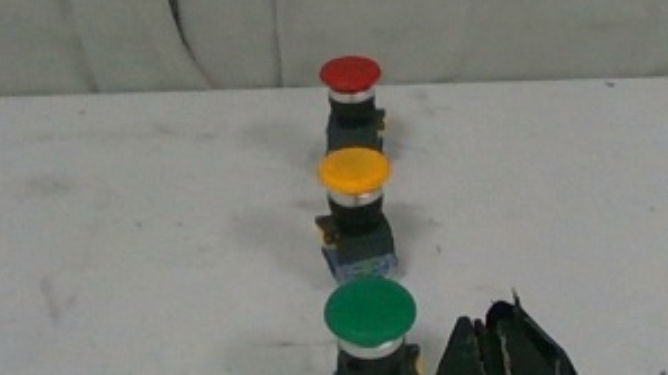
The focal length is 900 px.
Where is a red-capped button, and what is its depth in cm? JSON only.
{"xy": [347, 72], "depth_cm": 55.1}
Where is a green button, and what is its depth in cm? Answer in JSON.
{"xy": [367, 313], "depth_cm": 36.1}
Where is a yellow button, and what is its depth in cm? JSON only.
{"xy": [354, 169], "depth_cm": 45.5}
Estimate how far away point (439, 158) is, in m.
0.601
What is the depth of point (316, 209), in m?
0.556
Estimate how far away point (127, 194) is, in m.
0.577
